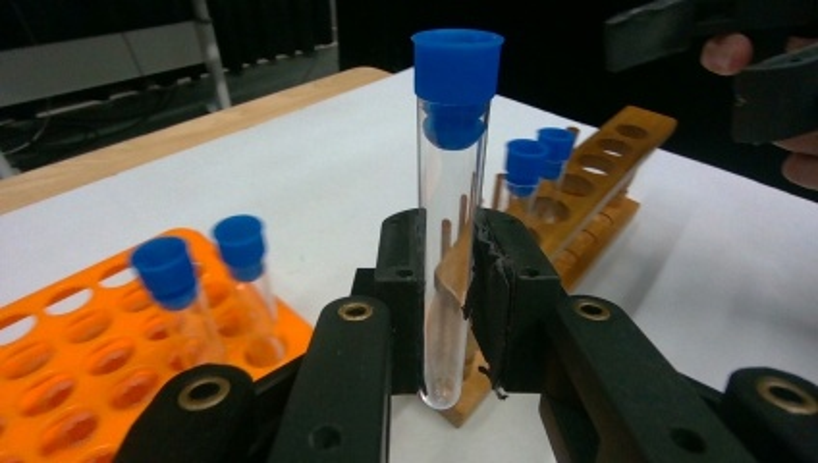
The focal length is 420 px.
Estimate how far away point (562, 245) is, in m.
0.188
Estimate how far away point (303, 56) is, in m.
2.463
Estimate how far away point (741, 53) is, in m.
0.185
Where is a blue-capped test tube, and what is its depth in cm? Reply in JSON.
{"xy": [456, 53], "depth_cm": 6.0}
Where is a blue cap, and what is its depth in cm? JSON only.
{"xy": [161, 257], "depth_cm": 12.3}
